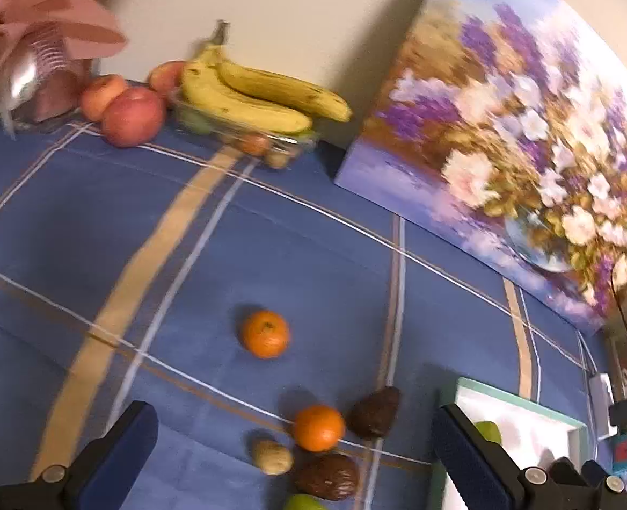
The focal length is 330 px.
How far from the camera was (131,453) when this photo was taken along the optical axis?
0.072 m

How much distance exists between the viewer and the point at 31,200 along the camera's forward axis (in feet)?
0.809

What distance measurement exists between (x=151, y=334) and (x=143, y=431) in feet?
0.508

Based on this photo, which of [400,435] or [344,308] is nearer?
[400,435]

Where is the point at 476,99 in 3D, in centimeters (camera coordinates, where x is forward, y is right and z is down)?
(32.5, 19.2, -19.0)

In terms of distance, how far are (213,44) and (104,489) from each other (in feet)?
1.474

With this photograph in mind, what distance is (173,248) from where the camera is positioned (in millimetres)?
273

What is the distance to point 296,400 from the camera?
0.232 m

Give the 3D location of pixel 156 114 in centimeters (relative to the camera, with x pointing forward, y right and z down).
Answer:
(33.1, -17.7, -17.2)

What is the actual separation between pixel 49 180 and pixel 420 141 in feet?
1.398

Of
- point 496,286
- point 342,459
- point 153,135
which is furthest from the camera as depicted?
point 496,286

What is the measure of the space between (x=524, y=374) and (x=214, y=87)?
0.515 metres

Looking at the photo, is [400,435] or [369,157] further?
[369,157]

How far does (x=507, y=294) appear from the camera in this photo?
426 mm

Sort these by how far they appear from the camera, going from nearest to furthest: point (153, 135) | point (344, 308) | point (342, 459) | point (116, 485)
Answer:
point (116, 485)
point (342, 459)
point (344, 308)
point (153, 135)

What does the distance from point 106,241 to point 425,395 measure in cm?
32.6

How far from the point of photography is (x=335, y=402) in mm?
242

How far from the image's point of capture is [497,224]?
408 millimetres

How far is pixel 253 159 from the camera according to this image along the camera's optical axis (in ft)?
1.286

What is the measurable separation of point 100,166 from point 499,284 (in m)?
0.545

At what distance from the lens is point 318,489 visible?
178mm

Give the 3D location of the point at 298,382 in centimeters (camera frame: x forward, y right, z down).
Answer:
(24.1, -1.1, 9.8)

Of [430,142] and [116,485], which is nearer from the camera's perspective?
[116,485]
